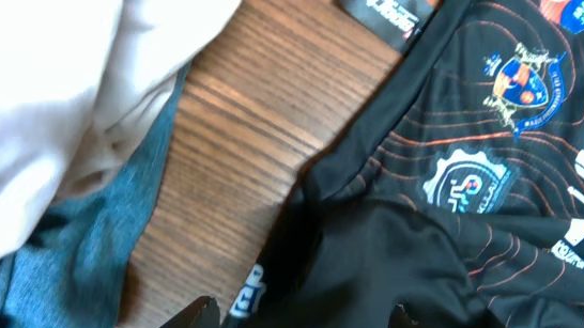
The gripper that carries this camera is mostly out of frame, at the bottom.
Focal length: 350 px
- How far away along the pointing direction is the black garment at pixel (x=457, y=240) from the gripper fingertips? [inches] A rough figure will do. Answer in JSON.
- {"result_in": 3}
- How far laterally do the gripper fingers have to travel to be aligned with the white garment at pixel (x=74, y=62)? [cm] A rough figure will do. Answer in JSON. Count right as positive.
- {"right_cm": -5}
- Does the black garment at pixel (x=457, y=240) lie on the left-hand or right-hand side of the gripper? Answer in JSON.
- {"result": "right"}
